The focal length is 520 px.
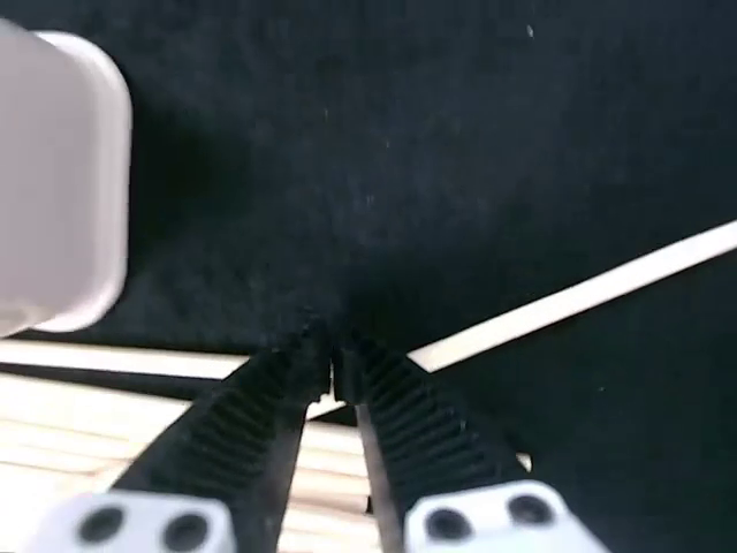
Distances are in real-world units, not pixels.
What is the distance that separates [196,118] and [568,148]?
0.086 meters

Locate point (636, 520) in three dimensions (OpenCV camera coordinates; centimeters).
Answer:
(6.7, 6.2, 12.9)

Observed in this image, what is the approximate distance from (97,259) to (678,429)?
0.473ft

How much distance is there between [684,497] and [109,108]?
16.5 cm

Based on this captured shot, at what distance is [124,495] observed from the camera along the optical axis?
0.077m

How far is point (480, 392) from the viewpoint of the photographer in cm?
12.8

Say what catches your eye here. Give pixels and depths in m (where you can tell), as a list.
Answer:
- basket (58, 174)
- chopsticks (576, 294): 0.121 m
- table (461, 150): 0.119 m

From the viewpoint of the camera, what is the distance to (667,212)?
116 millimetres

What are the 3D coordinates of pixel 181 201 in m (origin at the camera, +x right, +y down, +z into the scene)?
(-0.044, -0.016, 0.127)

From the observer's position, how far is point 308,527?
13.4 centimetres

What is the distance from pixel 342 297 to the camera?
12.8 centimetres

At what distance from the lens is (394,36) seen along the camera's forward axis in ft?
0.382

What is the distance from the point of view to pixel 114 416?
0.442 feet

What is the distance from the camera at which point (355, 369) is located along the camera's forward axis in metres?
0.115
